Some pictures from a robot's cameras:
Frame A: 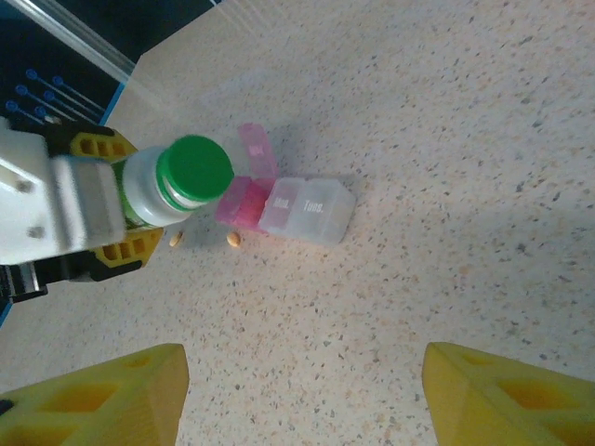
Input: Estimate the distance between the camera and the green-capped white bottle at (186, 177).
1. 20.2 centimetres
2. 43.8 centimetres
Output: 1.
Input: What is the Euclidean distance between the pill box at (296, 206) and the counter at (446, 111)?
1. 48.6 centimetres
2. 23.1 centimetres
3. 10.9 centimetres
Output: 3.
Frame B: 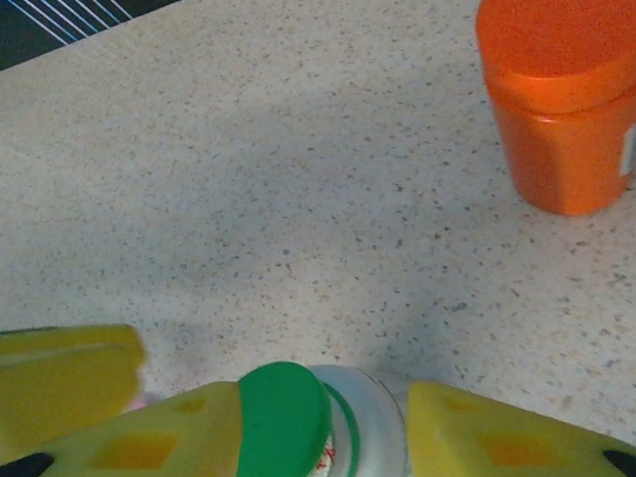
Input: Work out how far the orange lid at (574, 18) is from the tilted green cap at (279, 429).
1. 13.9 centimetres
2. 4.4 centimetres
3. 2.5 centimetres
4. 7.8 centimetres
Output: 1.
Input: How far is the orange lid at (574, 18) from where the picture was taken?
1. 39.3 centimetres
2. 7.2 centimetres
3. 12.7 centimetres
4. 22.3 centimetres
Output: 3.
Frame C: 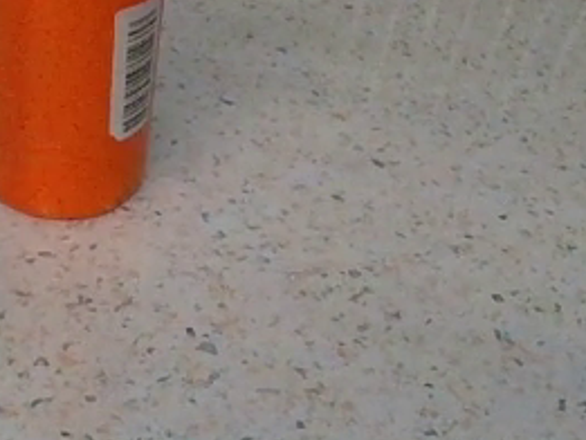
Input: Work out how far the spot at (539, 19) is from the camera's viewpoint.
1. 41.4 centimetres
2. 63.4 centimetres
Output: 1.
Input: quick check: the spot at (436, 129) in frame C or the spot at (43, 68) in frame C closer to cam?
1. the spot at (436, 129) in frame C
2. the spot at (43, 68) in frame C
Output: 2.
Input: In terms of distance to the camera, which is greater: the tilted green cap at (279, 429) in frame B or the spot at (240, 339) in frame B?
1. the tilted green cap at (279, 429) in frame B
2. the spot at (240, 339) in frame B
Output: 2.
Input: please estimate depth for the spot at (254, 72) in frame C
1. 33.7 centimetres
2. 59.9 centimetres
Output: 1.
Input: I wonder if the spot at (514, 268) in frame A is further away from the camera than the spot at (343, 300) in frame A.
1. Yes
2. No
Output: 2.
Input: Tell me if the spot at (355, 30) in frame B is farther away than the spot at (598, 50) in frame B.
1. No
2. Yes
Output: 2.
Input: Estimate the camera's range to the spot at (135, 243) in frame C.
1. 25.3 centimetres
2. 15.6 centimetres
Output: 1.
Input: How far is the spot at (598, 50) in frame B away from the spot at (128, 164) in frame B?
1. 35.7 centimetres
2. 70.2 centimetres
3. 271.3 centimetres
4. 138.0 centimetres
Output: 1.
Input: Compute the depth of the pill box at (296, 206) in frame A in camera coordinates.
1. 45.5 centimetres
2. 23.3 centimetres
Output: 2.
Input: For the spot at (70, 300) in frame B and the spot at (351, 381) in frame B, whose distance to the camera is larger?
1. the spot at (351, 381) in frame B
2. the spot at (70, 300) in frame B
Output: 2.
